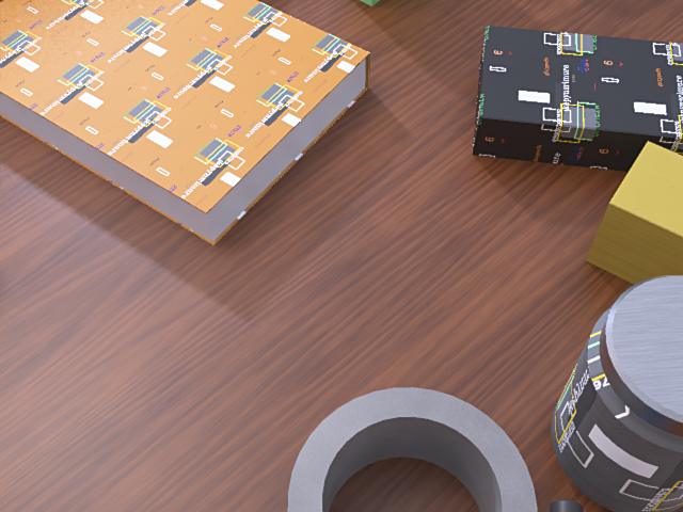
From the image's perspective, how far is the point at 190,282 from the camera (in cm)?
46.8

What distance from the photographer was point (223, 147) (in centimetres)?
48.5

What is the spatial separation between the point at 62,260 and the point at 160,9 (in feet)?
0.641

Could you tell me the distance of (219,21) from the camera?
552mm

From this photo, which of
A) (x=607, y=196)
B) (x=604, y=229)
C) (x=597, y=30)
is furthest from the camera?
(x=597, y=30)

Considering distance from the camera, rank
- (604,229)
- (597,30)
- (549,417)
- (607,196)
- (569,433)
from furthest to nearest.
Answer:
1. (597,30)
2. (607,196)
3. (604,229)
4. (549,417)
5. (569,433)

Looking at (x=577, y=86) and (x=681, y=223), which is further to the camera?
(x=577, y=86)

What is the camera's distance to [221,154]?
0.482 m

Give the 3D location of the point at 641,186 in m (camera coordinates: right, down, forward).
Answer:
(0.161, -0.037, 0.436)

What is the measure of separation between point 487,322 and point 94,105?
10.78 inches

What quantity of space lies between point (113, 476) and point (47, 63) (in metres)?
0.277

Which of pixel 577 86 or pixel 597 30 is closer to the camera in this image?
pixel 577 86

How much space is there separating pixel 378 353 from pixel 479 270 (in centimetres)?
8.1

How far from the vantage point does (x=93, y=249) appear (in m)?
0.482

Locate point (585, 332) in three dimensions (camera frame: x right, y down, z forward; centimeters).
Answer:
(13.3, 4.2, 44.6)

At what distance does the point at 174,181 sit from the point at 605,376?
0.861 ft

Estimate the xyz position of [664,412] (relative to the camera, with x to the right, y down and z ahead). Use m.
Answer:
(0.123, 0.059, 0.310)

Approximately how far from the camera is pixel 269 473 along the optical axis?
0.402 meters

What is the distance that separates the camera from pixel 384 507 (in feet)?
1.285

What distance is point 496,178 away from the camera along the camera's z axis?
51.1 centimetres

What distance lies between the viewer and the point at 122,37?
0.543 m

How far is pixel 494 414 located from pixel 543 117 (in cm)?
18.6

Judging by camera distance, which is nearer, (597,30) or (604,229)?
(604,229)
